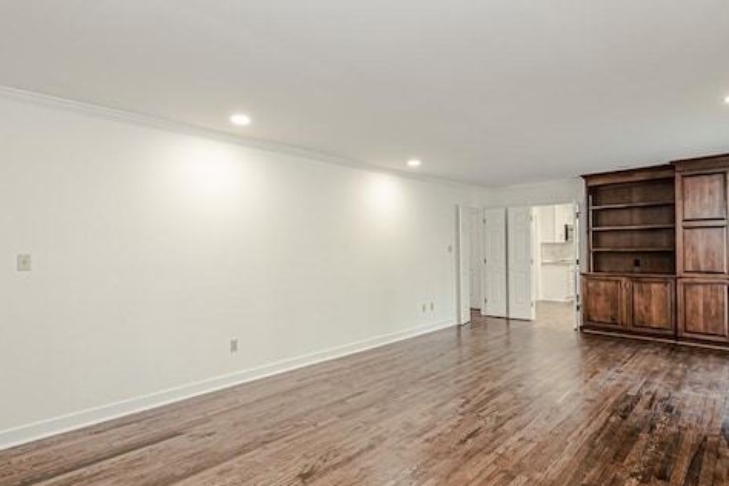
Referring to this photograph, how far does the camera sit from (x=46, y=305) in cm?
333

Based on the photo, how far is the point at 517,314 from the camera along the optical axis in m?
8.21

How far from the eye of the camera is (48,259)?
335 cm

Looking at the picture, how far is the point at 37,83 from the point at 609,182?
7191 mm

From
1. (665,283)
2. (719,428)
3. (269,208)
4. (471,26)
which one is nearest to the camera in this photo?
(471,26)

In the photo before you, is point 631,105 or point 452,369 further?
point 452,369

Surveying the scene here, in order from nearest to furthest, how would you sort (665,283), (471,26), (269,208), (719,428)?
(471,26) < (719,428) < (269,208) < (665,283)

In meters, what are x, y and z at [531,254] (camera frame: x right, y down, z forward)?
(3.03, 0.22, 7.98)

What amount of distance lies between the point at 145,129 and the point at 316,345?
2.98 meters

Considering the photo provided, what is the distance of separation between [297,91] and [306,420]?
256 cm

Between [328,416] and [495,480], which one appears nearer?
[495,480]

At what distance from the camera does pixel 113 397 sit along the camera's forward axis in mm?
3634

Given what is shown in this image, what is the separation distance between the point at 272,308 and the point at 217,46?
294 cm

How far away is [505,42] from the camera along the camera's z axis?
8.30ft

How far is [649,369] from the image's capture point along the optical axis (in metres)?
4.82

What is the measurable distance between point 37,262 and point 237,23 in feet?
7.91

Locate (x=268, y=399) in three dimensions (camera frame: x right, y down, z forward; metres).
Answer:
(-0.88, 1.44, 4.02)

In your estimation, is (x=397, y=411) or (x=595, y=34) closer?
(x=595, y=34)

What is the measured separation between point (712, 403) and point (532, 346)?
2312 millimetres

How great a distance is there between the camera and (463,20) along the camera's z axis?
7.52 feet

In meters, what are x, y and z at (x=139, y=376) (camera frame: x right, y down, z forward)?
(-1.95, 1.16, 3.80)

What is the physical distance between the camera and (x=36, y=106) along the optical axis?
3.32 m

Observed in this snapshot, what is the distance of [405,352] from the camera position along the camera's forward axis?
5731 mm
